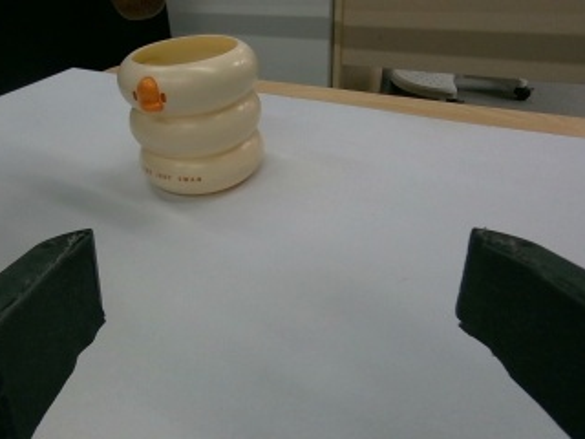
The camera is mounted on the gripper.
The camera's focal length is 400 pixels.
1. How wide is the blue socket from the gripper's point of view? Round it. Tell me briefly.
The camera can't see the blue socket from here.
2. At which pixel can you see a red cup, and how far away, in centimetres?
The camera can't see the red cup from here.
